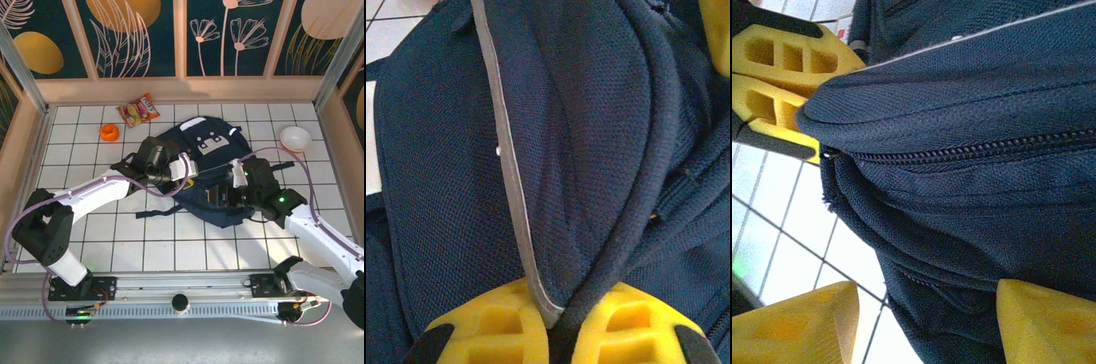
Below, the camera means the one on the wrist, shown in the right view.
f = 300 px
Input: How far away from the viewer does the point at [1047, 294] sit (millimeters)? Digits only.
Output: 76
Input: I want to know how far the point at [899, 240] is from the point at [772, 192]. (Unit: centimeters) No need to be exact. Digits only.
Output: 39
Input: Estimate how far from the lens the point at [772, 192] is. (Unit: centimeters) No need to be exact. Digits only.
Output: 44
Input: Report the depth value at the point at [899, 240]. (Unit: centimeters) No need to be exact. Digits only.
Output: 10
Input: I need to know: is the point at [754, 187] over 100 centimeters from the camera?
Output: Nope
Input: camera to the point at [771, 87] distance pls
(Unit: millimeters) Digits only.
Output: 120
